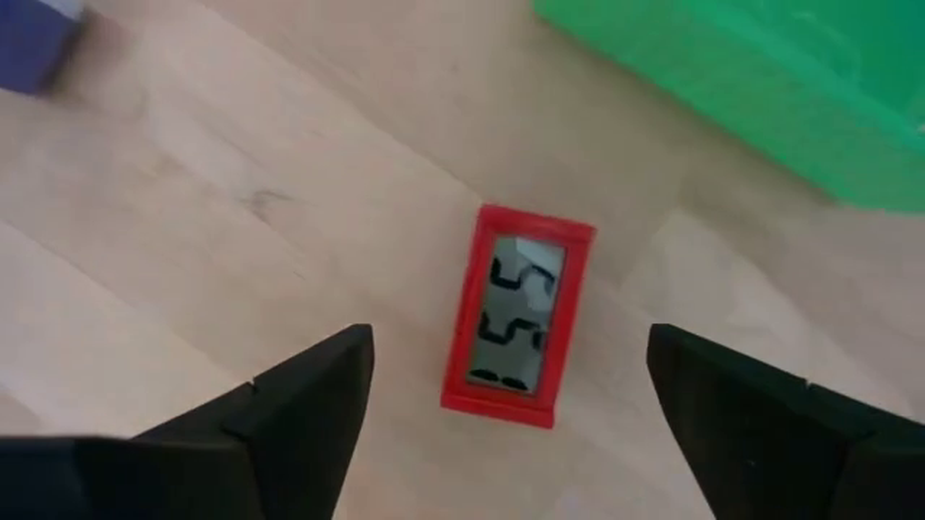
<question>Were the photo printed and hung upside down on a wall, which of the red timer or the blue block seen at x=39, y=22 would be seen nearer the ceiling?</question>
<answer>the red timer</answer>
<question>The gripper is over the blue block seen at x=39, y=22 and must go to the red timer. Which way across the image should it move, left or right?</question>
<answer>right</answer>
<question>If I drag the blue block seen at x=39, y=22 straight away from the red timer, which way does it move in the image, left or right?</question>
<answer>left</answer>
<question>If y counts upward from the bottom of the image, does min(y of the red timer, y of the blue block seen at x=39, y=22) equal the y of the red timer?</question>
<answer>yes</answer>
